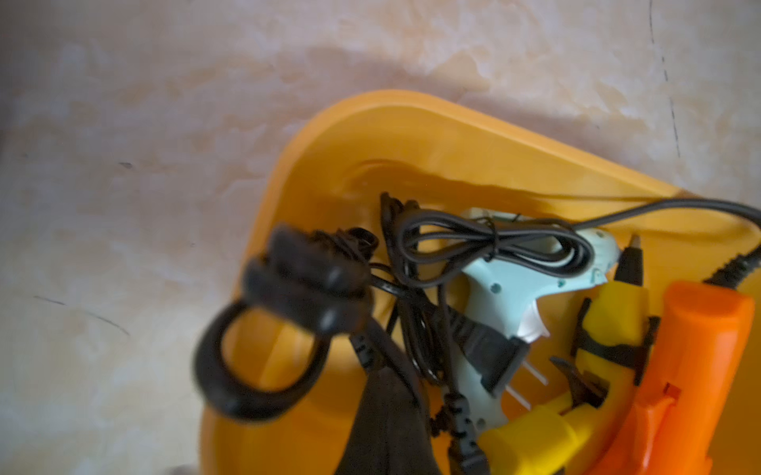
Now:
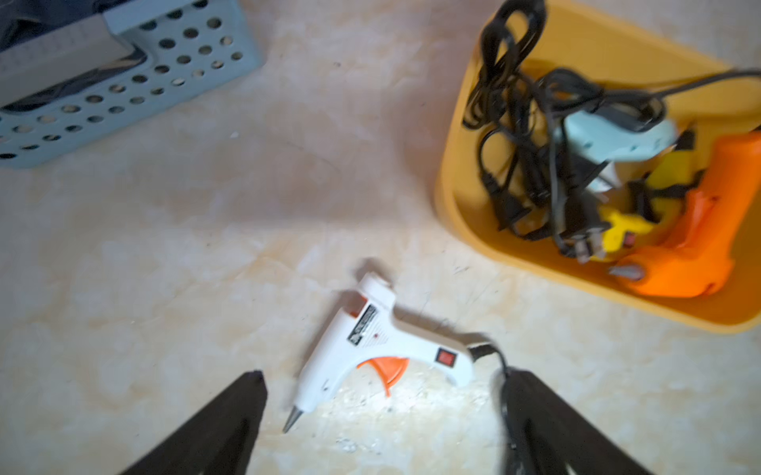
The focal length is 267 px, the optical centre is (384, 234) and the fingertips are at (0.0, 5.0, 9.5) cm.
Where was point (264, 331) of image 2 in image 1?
out of view
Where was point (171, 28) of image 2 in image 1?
out of view
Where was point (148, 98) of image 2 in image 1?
out of view
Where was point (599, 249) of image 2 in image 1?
out of view
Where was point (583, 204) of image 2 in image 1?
[461, 443]
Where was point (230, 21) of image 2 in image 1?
out of view
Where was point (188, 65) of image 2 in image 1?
out of view
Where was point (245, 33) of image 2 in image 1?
out of view
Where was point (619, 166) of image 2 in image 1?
[545, 301]
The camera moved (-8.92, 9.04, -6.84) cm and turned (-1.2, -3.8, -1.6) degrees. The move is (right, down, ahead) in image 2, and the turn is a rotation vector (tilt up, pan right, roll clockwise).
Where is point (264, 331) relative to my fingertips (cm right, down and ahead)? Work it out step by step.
Same point in image 1: out of view, so can't triangulate
Estimated depth: about 20.9 cm
Right of the camera: about -9.4 cm
Down from the camera: about 7.1 cm
Offset = (right, down, depth) - fingertips = (-9.4, 7.1, 20.9) - (0.0, 5.0, 9.5) = (-9.4, 2.1, 11.4) cm
Between the fingers? no
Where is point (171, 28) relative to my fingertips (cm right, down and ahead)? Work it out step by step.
Same point in image 1: out of view, so can't triangulate
Estimated depth: about 14.7 cm
Right of the camera: about -11.7 cm
Down from the camera: about -10.7 cm
Offset = (right, down, depth) - fingertips = (-11.7, -10.7, 14.7) - (0.0, 5.0, 9.5) = (-11.7, -15.7, 5.2) cm
Between the fingers? no
